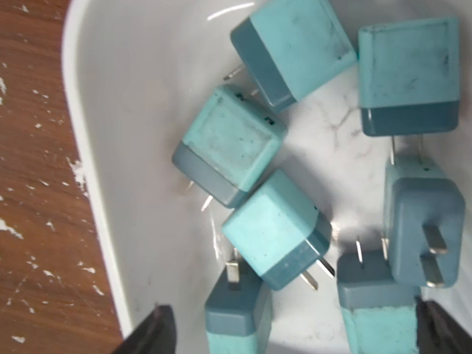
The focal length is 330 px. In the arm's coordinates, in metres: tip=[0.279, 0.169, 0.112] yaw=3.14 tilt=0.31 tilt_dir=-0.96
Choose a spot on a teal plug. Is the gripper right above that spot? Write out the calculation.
Teal plug: pixel (278, 229)
Going straight down, the gripper lands at: (304, 216)
Gap right in the picture ≈ -0.013 m
Gap up in the picture ≈ -0.006 m
Picture right, in the arm's axes = (cos(yaw), sin(yaw)) = (cos(3.14), sin(3.14)) = (-1.000, 0.002)
Picture up, in the arm's axes = (-sin(yaw), cos(yaw)) = (-0.002, -1.000)
Move = gap right * picture right + gap up * picture up = -0.013 * (-1.000, 0.002) + (-0.006) * (-0.002, -1.000) = (0.013, 0.006) m
New position = tip + move = (0.279, 0.169) + (0.013, 0.006) = (0.292, 0.175) m
Distance to move = sqrt(0.013^2 + 0.006^2) = 0.014 m
Lined up (within 0.02 m)? 0.014 < 0.02, so yes
